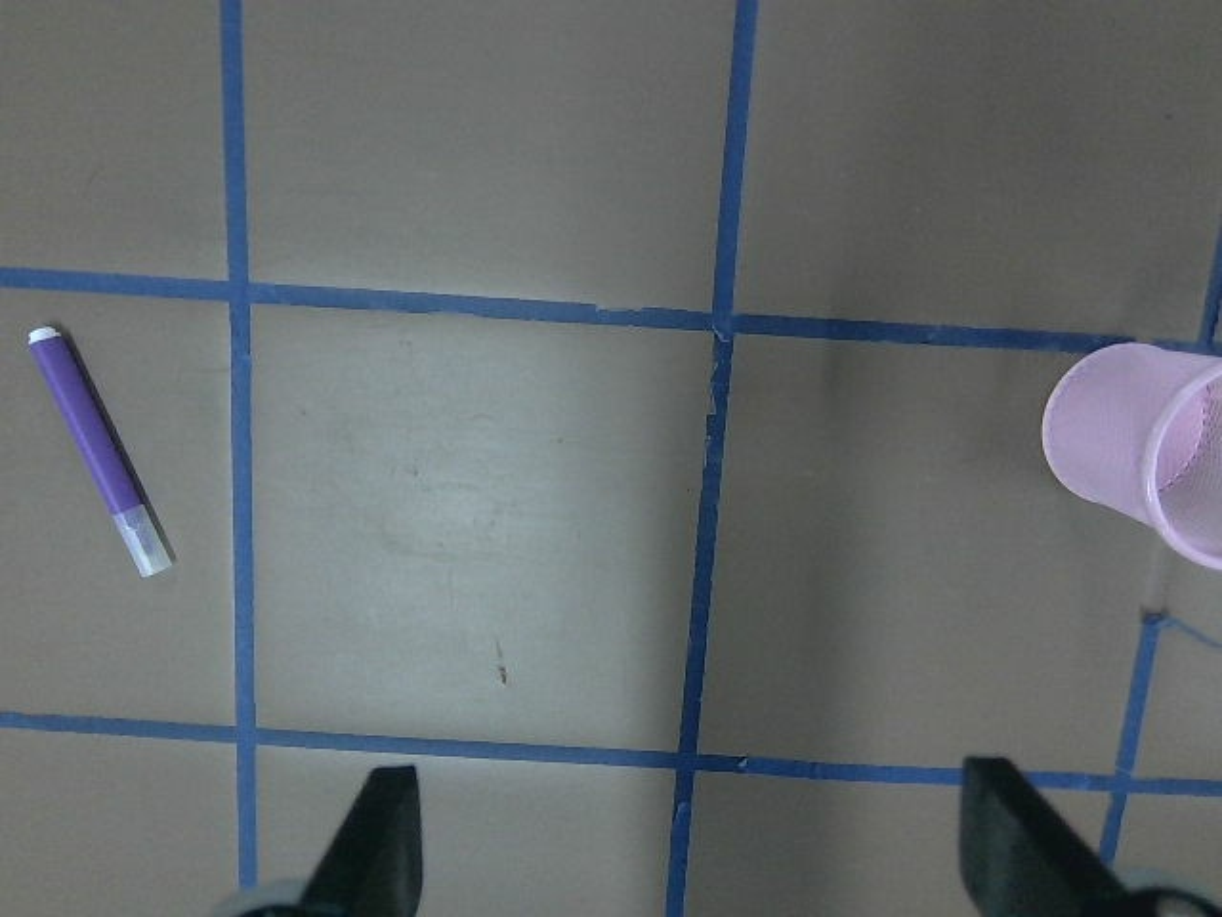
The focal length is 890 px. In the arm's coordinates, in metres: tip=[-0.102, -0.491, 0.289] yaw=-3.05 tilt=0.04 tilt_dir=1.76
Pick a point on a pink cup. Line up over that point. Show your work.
Pink cup: at (1146, 449)
Going straight down, the gripper lands at: (641, 482)
Error right in the picture ≈ 0.199 m
Error up in the picture ≈ 0.028 m
Picture right, in the arm's axes = (cos(yaw), sin(yaw)) = (cos(-3.05), sin(-3.05)) = (-0.996, -0.091)
Picture up, in the arm's axes = (-sin(yaw), cos(yaw)) = (0.091, -0.996)
Move = error right × picture right + error up × picture up = 0.199 × (-0.996, -0.091) + 0.028 × (0.091, -0.996) = (-0.196, -0.046) m
Goal = tip + move = (-0.102, -0.491) + (-0.196, -0.046) = (-0.298, -0.537) m
Length of the move = √((-0.196)² + (-0.046)²) = 0.201 m
Lined up to begin with (within 0.02 m)? 0.201 ≥ 0.02, so no
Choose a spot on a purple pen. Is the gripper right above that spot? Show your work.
Purple pen: at (98, 451)
Going straight down, the gripper lands at: (641, 482)
Error right in the picture ≈ -0.273 m
Error up in the picture ≈ 0.022 m
Picture right, in the arm's axes = (cos(yaw), sin(yaw)) = (cos(-3.05), sin(-3.05)) = (-0.996, -0.091)
Picture up, in the arm's axes = (-sin(yaw), cos(yaw)) = (0.091, -0.996)
Move = error right × picture right + error up × picture up = -0.273 × (-0.996, -0.091) + 0.022 × (0.091, -0.996) = (0.274, 0.003) m
Goal = tip + move = (-0.102, -0.491) + (0.274, 0.003) = (0.172, -0.488) m
Length of the move = √(0.274² + 0.003²) = 0.274 m
Lined up (within 0.02 m)? 0.274 ≥ 0.02, so no
